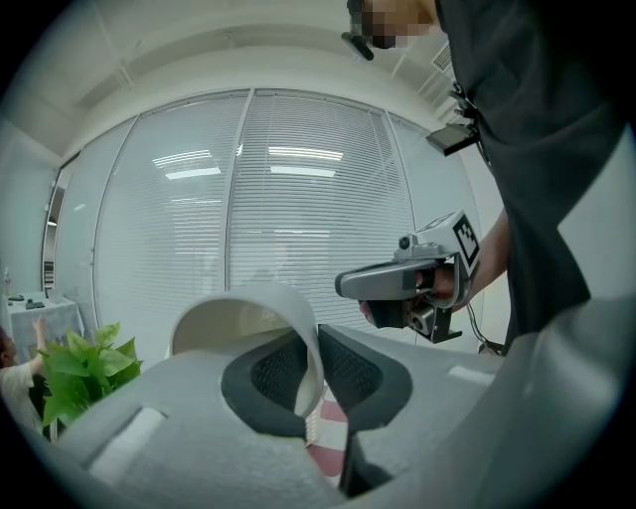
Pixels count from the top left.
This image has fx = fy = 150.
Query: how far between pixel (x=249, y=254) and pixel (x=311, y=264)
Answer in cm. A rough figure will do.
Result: 30 centimetres
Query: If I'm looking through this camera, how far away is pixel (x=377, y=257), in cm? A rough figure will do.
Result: Around 79 centimetres.
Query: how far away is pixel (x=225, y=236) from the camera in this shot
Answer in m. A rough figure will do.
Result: Roughly 0.64 metres from the viewpoint.
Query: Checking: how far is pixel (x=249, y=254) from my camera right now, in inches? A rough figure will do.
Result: Pixel (x=249, y=254) sits about 26 inches away.
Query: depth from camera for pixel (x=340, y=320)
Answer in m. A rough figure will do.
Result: I'd say 0.71 metres.
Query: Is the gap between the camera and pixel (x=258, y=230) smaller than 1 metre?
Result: Yes.
